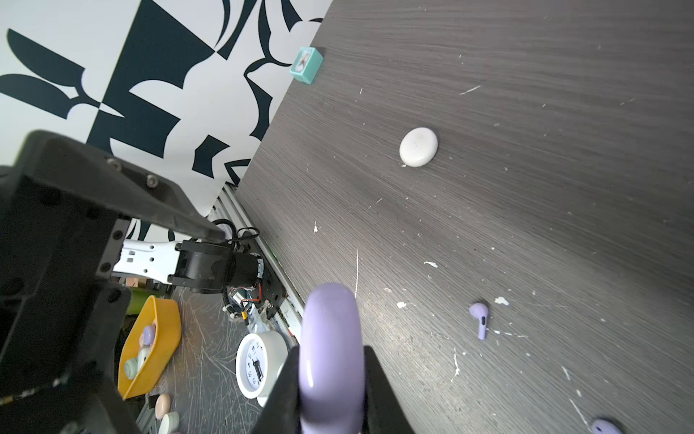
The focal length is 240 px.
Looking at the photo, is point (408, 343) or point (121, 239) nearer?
point (121, 239)

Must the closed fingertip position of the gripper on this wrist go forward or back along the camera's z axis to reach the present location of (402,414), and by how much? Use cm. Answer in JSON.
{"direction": "back", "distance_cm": 3.3}

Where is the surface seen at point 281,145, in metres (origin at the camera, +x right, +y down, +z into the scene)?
(-0.117, -0.162, 0.564)

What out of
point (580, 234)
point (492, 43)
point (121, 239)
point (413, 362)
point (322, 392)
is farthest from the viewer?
point (492, 43)

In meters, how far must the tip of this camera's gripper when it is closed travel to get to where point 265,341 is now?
0.329

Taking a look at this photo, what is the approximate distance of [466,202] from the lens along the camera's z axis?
0.283 meters

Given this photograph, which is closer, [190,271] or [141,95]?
[190,271]

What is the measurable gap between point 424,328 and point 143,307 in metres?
0.757

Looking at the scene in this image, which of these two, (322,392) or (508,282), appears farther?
(508,282)

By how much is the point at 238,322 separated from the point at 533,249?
0.493m

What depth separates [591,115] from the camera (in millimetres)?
231

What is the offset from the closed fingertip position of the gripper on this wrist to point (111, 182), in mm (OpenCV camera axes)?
(-95, -66, 12)

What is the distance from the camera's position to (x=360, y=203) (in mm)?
380

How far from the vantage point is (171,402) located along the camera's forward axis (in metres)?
0.589

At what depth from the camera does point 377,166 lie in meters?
0.376

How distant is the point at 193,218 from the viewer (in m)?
0.114

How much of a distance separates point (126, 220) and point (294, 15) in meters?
0.650

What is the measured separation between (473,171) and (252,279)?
39.2 cm

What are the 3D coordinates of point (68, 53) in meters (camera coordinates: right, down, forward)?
(-0.462, -0.275, 0.427)

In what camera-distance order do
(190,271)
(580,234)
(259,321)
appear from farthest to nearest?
(259,321)
(190,271)
(580,234)

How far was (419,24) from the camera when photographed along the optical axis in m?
0.390

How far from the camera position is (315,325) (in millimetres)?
75

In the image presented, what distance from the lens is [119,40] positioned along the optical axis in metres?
0.455

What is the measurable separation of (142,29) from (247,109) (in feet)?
0.773

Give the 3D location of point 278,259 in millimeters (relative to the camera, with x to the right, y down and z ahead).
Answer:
(-103, 72, 474)

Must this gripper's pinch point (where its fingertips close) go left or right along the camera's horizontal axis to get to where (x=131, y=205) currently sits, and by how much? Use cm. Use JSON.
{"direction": "left", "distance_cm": 8.7}
